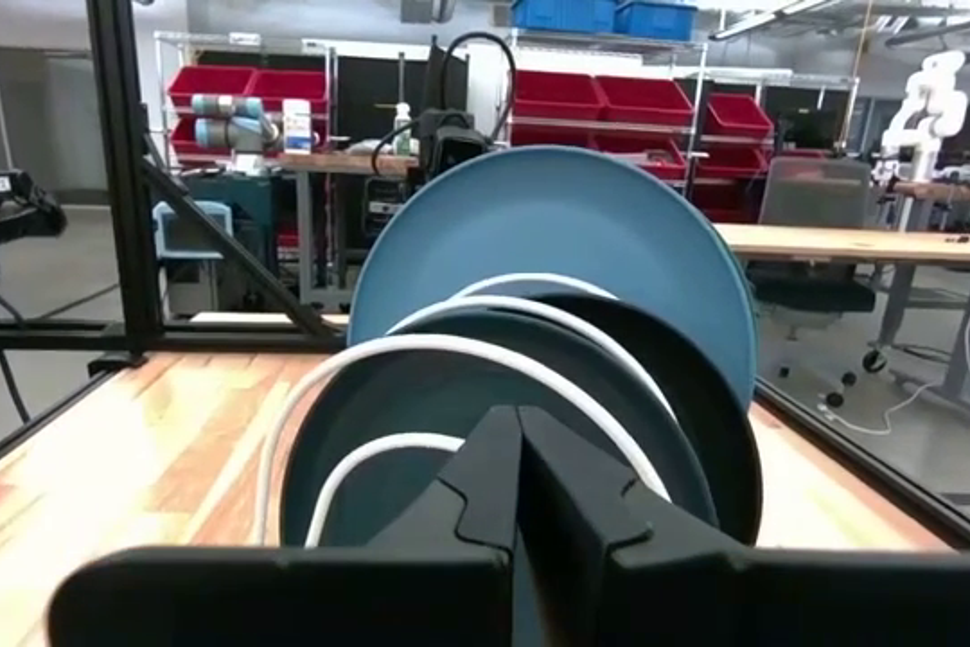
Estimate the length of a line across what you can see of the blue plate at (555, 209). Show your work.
True size ~ 23.2 cm
Edges: (383, 233), (747, 290)
Size in pixels = sqrt((747 - 383)**2 + (290 - 233)**2) = 368 px
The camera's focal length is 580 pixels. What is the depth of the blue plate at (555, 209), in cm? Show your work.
Depth = focal length * true size / size in pixels = 580 * 23.2 / 368 = 36.6 cm
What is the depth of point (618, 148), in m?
3.548
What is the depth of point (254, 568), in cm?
3.4
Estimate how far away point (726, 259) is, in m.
0.329
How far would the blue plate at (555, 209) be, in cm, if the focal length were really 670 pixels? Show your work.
Depth = focal length * true size / size in pixels = 670 * 23.2 / 368 = 42.2 cm
